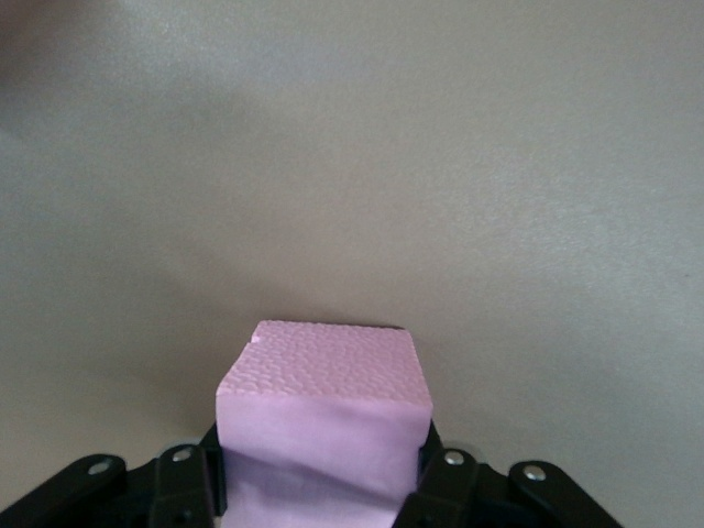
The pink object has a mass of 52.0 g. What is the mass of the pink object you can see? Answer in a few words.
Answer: 52.0 g
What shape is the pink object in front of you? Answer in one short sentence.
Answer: It is a block with flat faces and straight edges.
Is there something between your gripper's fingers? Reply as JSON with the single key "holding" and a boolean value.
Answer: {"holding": true}
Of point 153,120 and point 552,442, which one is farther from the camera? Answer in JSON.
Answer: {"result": "point 552,442"}
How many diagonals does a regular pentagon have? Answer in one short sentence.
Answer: A regular pentagon has five diagonals.
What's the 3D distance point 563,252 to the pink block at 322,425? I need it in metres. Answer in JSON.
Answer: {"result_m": 0.115}
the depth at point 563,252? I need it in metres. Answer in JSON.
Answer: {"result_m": 0.167}
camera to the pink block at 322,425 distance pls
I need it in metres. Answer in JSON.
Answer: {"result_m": 0.120}
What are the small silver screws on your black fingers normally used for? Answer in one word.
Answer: Fastening
